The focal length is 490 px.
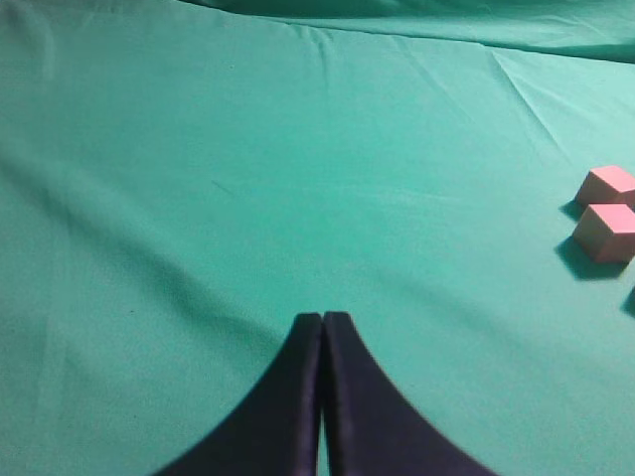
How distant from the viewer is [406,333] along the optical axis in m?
0.29

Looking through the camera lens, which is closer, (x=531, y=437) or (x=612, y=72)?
(x=531, y=437)

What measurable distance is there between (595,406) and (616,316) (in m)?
0.07

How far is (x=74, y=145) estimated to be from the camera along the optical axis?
1.326ft

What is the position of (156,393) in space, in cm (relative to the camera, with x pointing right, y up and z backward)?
(-7.9, -7.6, -24.7)

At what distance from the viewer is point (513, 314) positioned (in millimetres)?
303

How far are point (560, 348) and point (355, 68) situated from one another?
37.9cm

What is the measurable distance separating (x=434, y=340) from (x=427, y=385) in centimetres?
3.0

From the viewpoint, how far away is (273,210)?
36.2 cm

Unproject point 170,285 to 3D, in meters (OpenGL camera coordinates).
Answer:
(-0.088, -0.028, -0.298)

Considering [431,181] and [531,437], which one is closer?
[531,437]

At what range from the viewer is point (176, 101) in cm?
47.5

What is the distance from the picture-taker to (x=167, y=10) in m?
0.64

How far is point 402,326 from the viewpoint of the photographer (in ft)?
0.95

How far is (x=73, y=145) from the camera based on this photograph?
15.90 inches

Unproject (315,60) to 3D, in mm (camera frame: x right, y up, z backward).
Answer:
(-2, 203, -562)

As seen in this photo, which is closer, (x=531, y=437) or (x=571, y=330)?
(x=531, y=437)

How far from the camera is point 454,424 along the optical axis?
0.25m

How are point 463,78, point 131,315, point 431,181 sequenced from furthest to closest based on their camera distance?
point 463,78, point 431,181, point 131,315

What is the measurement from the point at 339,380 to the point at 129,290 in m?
0.24

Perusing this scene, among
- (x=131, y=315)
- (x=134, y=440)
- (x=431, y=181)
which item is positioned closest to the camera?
(x=134, y=440)

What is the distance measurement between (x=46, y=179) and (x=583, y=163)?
445 millimetres

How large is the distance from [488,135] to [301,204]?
0.21 meters
